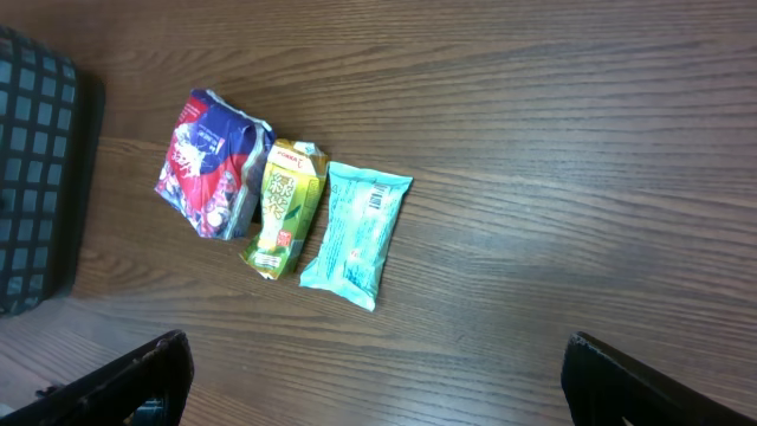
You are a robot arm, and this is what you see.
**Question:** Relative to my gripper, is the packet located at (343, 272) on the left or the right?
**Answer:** left

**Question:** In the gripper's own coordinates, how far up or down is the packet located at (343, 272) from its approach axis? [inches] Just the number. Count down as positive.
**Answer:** 5.4

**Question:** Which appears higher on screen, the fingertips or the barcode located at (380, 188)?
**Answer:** the barcode located at (380, 188)

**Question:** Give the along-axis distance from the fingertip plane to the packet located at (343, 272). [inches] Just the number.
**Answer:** 9.5

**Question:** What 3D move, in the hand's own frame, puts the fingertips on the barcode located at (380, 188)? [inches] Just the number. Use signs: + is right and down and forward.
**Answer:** [0.1, 2.4, 10.6]

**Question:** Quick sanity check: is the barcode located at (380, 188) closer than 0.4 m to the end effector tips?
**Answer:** yes

